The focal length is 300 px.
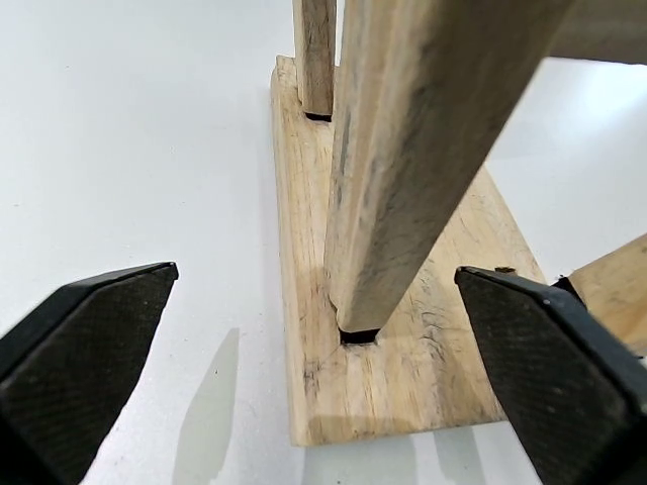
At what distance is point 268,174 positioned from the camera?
19.2 cm

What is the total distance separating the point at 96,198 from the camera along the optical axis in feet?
0.512

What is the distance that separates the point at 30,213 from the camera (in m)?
0.144

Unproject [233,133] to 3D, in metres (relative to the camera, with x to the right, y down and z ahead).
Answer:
(-0.060, -0.083, 0.203)

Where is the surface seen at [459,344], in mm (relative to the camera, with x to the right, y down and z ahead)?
(49, 31, 111)

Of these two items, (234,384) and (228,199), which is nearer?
(234,384)

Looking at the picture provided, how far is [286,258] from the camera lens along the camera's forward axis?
13.7cm

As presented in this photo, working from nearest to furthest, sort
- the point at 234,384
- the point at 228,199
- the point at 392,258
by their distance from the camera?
the point at 392,258 < the point at 234,384 < the point at 228,199

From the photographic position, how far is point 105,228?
0.149 metres

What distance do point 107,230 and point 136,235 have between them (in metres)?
0.013

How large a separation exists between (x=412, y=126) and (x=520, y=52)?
0.049ft

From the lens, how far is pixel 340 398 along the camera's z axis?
0.324ft

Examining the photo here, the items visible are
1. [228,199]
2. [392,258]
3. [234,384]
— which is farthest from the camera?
[228,199]

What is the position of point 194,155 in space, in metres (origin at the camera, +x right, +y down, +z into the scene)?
(-0.079, -0.063, 0.186)

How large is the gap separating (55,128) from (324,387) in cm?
20.4

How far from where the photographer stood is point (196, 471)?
0.109 meters

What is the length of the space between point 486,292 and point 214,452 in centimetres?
10.9

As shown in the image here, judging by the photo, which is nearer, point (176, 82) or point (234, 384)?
point (234, 384)

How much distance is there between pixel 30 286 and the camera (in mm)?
128

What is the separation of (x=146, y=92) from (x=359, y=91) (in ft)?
0.690

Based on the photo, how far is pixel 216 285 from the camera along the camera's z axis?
146mm
